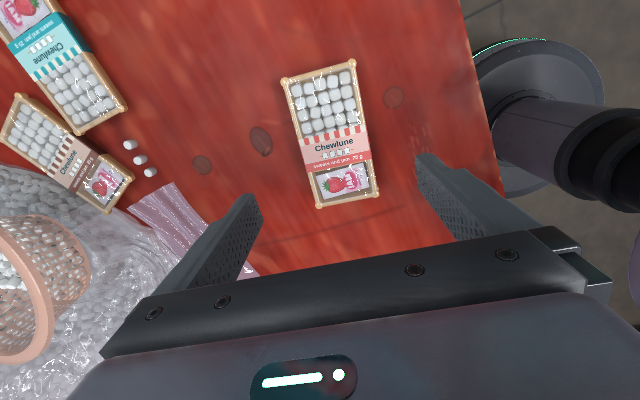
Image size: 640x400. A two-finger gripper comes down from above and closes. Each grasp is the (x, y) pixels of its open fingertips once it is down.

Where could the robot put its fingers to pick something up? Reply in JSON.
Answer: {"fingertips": [[293, 146], [375, 127]]}

